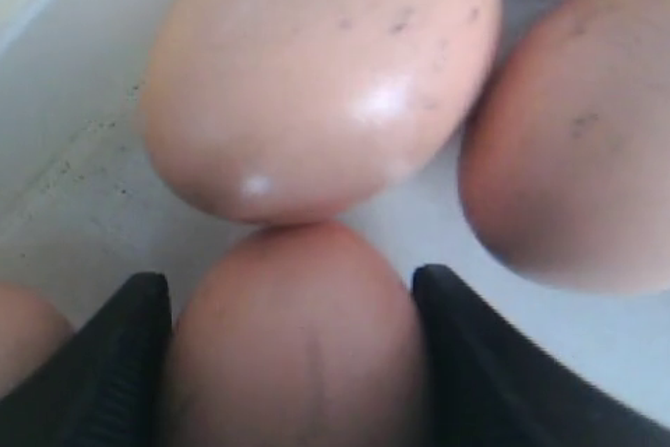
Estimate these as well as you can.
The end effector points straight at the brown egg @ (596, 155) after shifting 38 mm right and 40 mm up.
